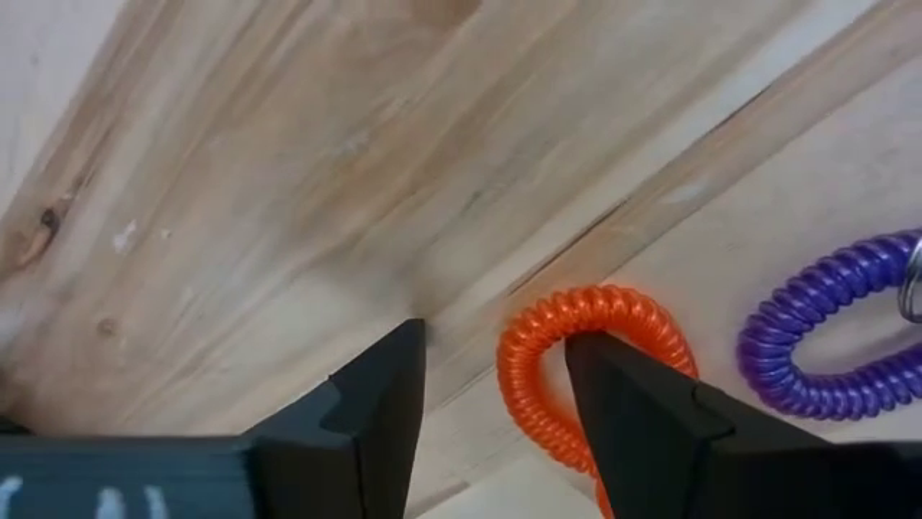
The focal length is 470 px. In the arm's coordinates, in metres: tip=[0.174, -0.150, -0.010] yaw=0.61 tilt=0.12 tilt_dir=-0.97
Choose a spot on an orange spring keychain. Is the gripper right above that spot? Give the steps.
Orange spring keychain: at (610, 309)
Spot straight below the gripper: (508, 345)
Gap right in the picture ≈ 0.022 m
Gap up in the picture ≈ 0.012 m
Picture right, in the arm's axes = (cos(yaw), sin(yaw)) = (cos(0.61), sin(0.61)) = (0.820, 0.573)
Picture up, in the arm's axes = (-sin(yaw), cos(yaw)) = (-0.573, 0.820)
Move = gap right · picture right + gap up · picture up = 0.022 · (0.820, 0.573) + 0.012 · (-0.573, 0.820) = (0.011, 0.022) m
New position = tip + move = (0.174, -0.150) + (0.011, 0.022) = (0.185, -0.128) m
Distance to move = √(0.011² + 0.022²) = 0.025 m
Lined up (within 0.02 m)? 0.025 ≥ 0.02, so no
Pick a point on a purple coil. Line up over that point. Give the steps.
Purple coil: at (862, 268)
Spot straight below the gripper: (508, 345)
Gap right in the picture ≈ 0.071 m
Gap up in the picture ≈ 0.023 m
Picture right, in the arm's axes = (cos(yaw), sin(yaw)) = (cos(0.61), sin(0.61)) = (0.820, 0.573)
Picture up, in the arm's axes = (-sin(yaw), cos(yaw)) = (-0.573, 0.820)
Move = gap right · picture right + gap up · picture up = 0.071 · (0.820, 0.573) + 0.023 · (-0.573, 0.820) = (0.045, 0.060) m
New position = tip + move = (0.174, -0.150) + (0.045, 0.060) = (0.219, -0.090) m
Distance to move = √(0.045² + 0.060²) = 0.075 m
Already lined up (within 0.02 m)? 0.075 ≥ 0.02, so no
